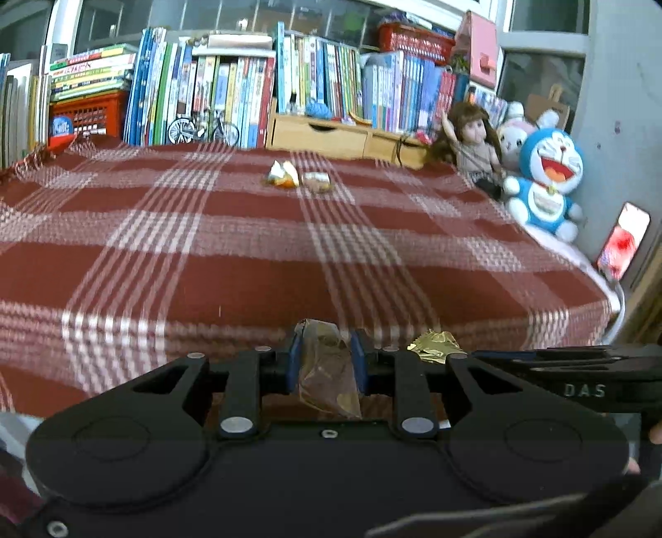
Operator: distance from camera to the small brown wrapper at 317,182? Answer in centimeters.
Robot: 44.8 centimeters
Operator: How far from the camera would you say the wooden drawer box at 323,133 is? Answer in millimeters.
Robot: 708 millimeters
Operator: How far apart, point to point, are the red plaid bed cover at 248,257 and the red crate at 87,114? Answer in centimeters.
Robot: 64.6 centimeters
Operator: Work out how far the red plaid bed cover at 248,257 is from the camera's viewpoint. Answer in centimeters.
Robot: 26.4 centimeters
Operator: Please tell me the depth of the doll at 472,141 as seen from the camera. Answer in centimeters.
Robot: 67.3 centimeters
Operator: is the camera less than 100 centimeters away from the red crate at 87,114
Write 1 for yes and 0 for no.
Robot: 1
